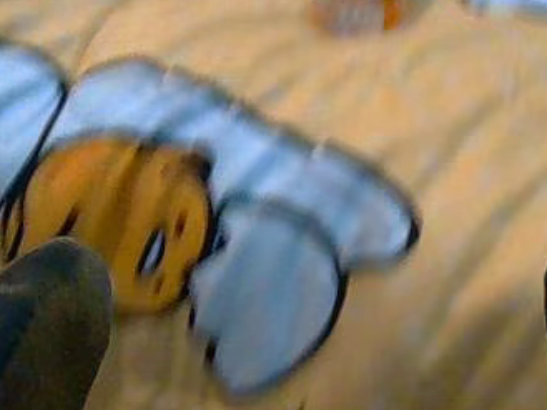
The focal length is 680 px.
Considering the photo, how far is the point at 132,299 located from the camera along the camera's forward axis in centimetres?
37.2

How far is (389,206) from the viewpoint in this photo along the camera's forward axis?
32.3cm

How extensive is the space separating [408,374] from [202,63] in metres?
0.207

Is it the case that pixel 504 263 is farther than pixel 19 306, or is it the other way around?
pixel 504 263

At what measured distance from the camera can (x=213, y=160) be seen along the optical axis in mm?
353

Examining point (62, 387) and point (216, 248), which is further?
point (216, 248)

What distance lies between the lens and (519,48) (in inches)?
15.71

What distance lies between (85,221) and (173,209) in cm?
5.3

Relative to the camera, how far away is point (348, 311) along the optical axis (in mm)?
325

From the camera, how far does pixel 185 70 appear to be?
389mm

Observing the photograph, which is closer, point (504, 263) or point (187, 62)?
point (504, 263)

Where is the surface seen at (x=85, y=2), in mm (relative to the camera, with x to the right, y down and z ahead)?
(-124, -133, 443)

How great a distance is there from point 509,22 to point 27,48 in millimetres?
301

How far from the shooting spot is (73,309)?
8.8 centimetres

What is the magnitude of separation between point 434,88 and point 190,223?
0.152 m

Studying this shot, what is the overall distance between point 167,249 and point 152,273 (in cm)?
1.7

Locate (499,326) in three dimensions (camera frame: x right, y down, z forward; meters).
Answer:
(0.101, 0.054, 0.300)

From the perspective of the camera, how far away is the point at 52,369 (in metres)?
0.079

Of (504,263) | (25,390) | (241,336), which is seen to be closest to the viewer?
(25,390)

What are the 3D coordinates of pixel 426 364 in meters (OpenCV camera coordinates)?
(0.071, 0.074, 0.313)

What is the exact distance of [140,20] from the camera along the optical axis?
0.428 meters

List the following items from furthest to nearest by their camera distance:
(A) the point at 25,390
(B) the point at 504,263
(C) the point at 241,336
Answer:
(C) the point at 241,336, (B) the point at 504,263, (A) the point at 25,390

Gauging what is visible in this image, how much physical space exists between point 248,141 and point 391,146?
0.074 meters
